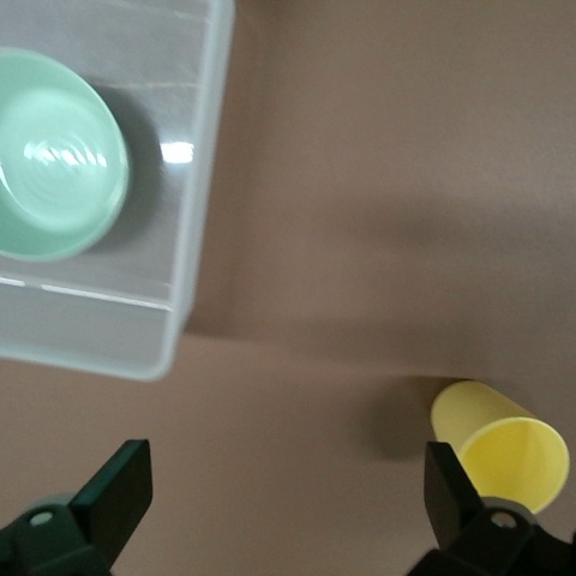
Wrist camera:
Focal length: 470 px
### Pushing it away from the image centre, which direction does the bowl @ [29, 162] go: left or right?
left

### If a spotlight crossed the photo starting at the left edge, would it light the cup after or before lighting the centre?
after

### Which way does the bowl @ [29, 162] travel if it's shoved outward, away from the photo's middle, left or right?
left

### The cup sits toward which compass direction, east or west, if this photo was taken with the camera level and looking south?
west

